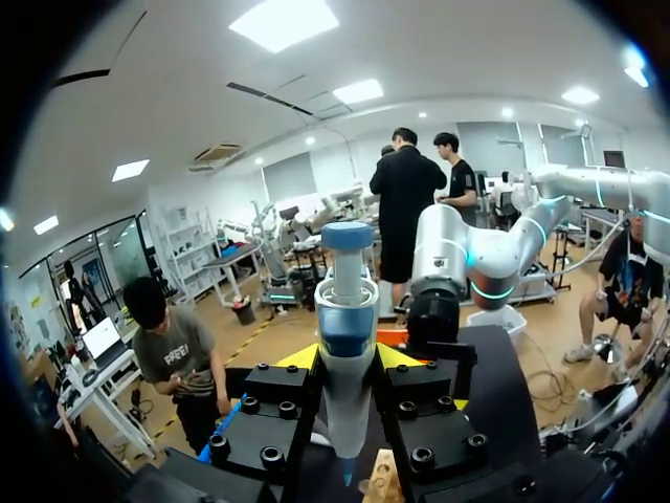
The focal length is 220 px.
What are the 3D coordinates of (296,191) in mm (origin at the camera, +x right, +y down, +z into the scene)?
(-1329, -1934, 5787)

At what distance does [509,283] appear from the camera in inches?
12.82

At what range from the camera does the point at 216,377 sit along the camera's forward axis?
927 mm

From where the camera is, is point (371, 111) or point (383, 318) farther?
point (371, 111)

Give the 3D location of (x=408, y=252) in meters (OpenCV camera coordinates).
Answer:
(0.439, -0.068, 1.496)

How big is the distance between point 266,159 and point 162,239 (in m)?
3.135

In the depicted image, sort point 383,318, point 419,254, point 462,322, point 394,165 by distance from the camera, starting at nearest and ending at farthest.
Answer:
point 419,254 < point 394,165 < point 462,322 < point 383,318

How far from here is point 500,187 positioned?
135.03 inches

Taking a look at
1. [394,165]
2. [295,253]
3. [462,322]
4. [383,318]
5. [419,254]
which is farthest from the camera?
[295,253]

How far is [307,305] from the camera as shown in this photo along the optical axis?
273.1cm

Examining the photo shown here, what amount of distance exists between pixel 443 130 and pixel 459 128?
0.403 meters

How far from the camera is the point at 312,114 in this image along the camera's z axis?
114.38 inches

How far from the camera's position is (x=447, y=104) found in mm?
2758

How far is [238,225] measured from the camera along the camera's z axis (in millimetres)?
2567

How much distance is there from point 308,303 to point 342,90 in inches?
107.78

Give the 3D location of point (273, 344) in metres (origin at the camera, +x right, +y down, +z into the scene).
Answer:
(-0.728, 0.839, 2.075)

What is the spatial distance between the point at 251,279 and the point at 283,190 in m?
2.932

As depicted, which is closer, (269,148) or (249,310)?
(249,310)

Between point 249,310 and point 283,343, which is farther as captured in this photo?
point 249,310

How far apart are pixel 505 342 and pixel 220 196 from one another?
5.809m

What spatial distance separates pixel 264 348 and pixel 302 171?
4829 mm

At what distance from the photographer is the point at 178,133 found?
1.842 meters

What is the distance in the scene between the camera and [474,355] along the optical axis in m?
0.244
